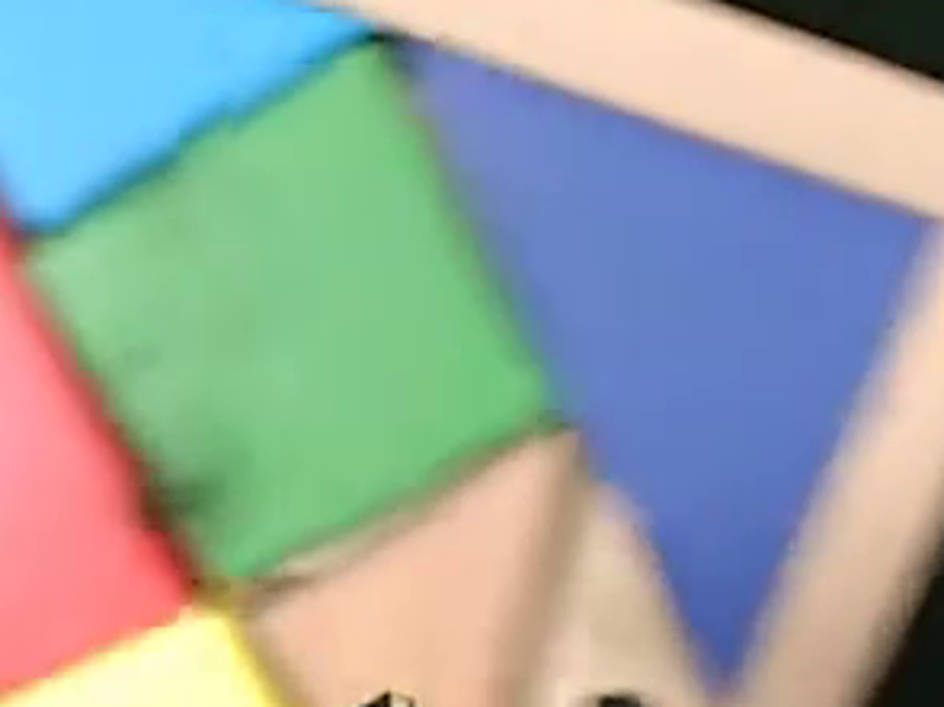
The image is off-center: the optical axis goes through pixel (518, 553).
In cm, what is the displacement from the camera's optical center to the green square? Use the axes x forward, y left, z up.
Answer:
[13.3, 2.1, 2.2]
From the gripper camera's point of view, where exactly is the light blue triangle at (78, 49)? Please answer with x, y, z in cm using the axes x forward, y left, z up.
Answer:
[12.8, 3.9, 4.4]
